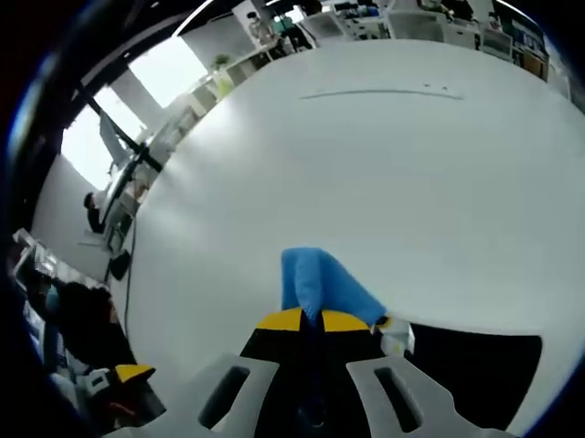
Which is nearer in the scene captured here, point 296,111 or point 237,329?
point 237,329

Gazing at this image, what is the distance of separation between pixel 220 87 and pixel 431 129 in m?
3.934

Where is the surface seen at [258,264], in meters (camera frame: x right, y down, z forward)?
(-0.042, 0.038, 0.175)

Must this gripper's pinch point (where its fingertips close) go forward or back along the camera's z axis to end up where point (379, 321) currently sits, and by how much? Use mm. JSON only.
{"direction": "back", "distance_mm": 19}

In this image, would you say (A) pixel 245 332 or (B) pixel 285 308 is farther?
(A) pixel 245 332

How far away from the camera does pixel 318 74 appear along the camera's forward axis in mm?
368

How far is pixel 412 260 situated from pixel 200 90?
15.680 ft

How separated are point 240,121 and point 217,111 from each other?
0.264m

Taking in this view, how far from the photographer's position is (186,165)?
1.237 ft

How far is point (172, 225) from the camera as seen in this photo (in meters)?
0.277

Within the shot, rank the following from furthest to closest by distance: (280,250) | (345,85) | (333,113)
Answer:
(345,85), (333,113), (280,250)

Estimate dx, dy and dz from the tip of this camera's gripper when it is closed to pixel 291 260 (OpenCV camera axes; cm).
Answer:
(-2.0, -2.9, 0.8)

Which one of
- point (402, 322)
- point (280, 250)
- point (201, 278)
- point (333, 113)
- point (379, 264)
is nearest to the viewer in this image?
point (402, 322)

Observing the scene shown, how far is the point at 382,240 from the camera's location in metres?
0.142

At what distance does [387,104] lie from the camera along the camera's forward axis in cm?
22.1

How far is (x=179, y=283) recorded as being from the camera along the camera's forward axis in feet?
0.678

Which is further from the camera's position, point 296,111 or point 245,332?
point 296,111

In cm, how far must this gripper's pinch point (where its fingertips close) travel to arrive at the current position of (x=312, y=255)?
3.4

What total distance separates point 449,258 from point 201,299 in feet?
0.787

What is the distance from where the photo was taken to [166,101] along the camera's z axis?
2.869 meters

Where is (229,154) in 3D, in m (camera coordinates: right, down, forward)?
(-0.127, -0.119, 0.302)

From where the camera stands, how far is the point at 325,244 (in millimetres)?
160

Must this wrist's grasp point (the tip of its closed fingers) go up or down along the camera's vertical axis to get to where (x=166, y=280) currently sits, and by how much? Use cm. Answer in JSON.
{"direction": "down", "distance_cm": 2.8}

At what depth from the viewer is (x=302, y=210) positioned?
185 mm

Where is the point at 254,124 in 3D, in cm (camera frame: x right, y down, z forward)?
(-9.4, -19.0, 32.8)

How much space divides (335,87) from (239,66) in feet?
12.279

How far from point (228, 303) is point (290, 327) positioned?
0.109 m
